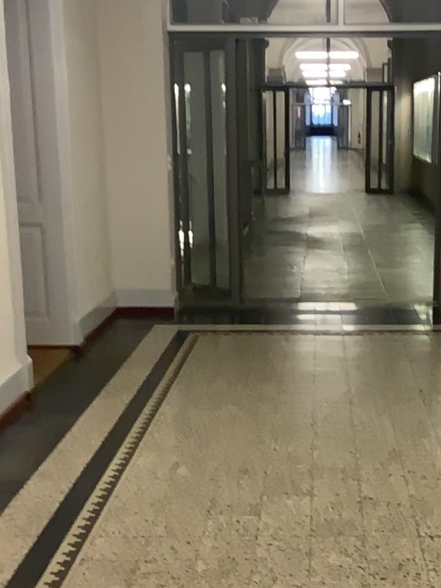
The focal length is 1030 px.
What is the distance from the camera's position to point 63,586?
3397 millimetres

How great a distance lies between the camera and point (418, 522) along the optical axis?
3.82 m

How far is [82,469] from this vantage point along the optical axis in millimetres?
4485

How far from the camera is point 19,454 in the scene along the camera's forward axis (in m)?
4.68

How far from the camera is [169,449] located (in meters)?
4.72
